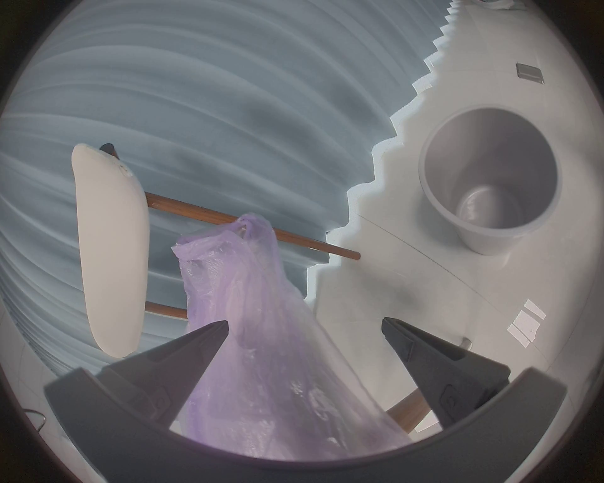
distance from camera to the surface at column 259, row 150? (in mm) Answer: 433 mm
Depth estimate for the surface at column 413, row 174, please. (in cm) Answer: 46.1 cm
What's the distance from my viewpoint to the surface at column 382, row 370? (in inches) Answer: 14.3 in
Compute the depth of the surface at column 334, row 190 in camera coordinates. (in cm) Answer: 60.6 cm
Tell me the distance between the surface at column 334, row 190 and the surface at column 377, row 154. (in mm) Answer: 254 mm
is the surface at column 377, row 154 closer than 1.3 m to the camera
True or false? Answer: true
